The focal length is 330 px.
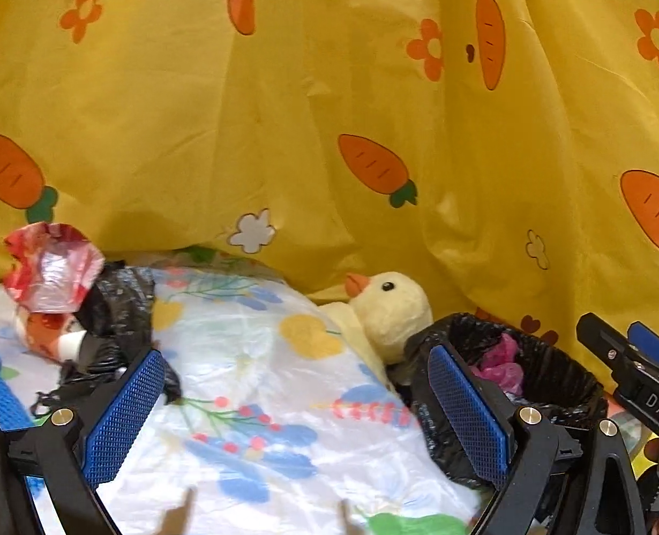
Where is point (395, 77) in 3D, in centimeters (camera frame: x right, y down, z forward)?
(9.6, -25.6, 38.6)

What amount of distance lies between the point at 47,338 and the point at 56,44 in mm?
345

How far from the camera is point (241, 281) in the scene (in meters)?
0.437

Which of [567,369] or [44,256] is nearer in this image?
[44,256]

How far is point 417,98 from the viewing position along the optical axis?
39.0 cm

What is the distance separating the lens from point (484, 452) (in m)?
0.069

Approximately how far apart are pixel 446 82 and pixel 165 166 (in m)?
0.407

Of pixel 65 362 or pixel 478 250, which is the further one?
pixel 478 250

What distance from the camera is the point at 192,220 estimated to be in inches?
14.12

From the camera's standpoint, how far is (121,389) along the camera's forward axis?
75mm

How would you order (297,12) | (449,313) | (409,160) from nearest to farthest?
(297,12)
(409,160)
(449,313)

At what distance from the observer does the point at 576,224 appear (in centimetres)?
33.1

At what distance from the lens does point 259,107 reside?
35.0cm

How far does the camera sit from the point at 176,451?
0.200 m

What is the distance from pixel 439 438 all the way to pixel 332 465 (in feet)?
0.331

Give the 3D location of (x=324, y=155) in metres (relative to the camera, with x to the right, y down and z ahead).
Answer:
(-0.006, -0.180, 0.504)

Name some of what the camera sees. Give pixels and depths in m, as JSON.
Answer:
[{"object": "black bag", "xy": [119, 314], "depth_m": 0.227}, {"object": "crumpled wrapper", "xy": [52, 266], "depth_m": 0.212}, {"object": "desk", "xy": [247, 373], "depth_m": 0.299}]

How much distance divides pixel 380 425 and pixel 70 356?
0.950 ft
